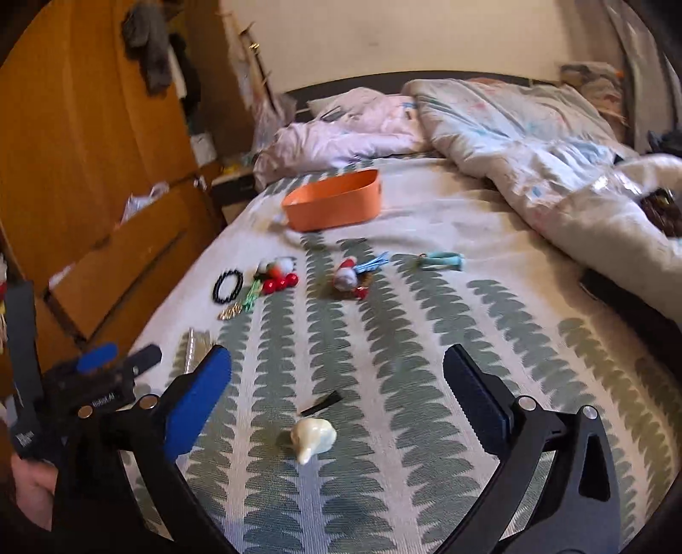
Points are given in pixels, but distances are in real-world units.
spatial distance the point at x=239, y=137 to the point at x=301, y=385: 186.4 cm
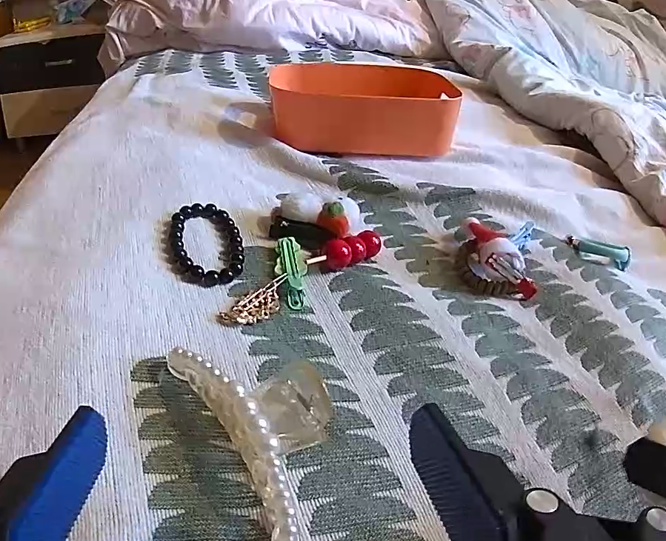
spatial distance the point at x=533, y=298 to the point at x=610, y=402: 9.8 cm
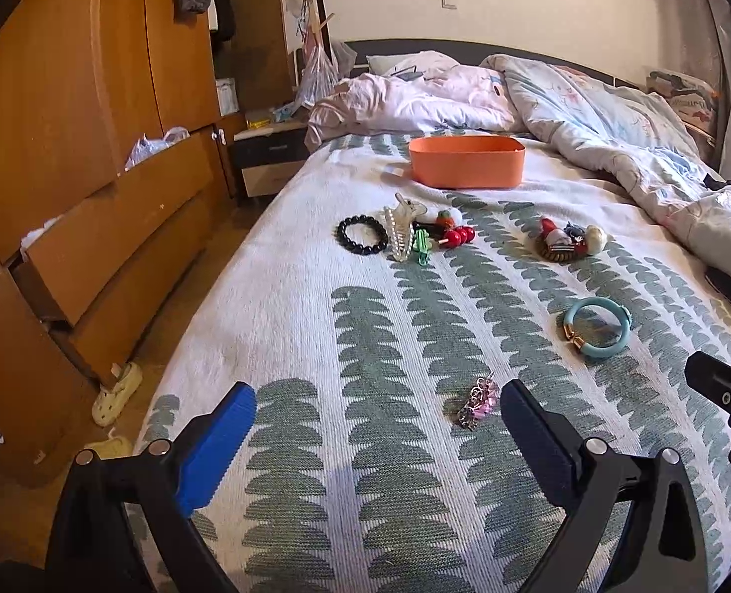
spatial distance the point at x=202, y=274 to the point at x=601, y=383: 129.1 cm
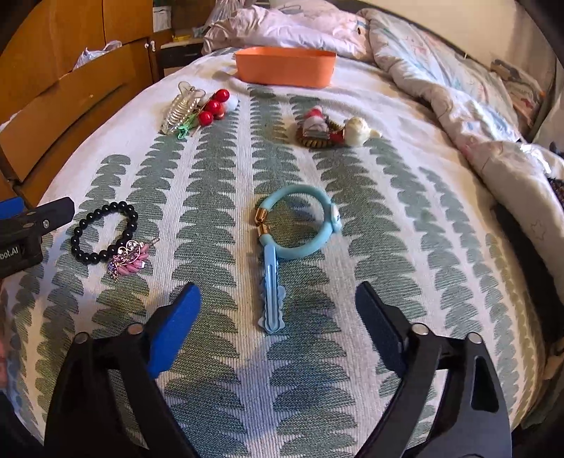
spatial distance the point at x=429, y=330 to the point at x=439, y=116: 49.1 cm
